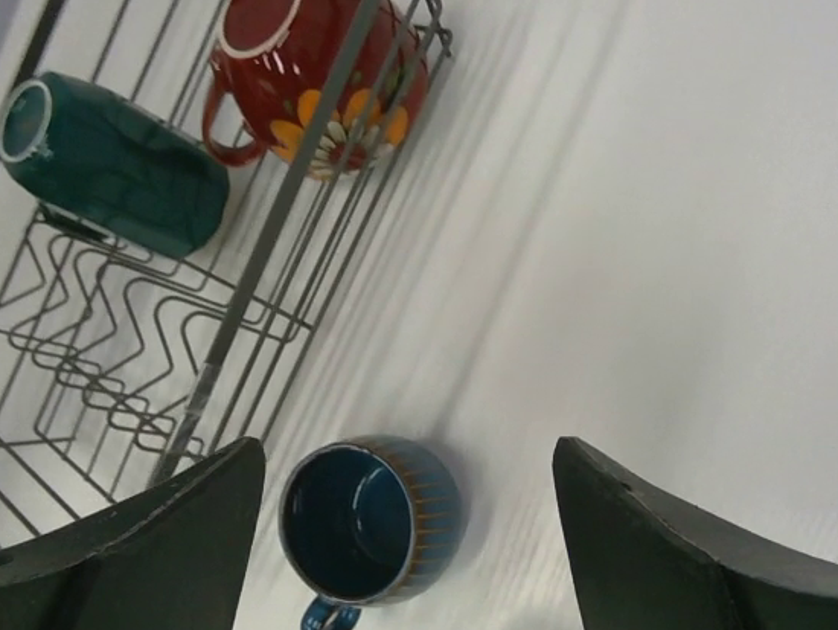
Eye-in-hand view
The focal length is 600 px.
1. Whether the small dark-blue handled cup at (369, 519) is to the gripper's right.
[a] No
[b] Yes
[a] No
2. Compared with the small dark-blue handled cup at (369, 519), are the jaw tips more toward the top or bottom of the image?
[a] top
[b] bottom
[a] top
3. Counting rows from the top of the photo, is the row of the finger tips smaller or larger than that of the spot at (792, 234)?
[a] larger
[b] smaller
[a] larger
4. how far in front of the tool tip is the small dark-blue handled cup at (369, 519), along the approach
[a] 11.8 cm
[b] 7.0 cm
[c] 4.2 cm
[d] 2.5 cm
[b] 7.0 cm
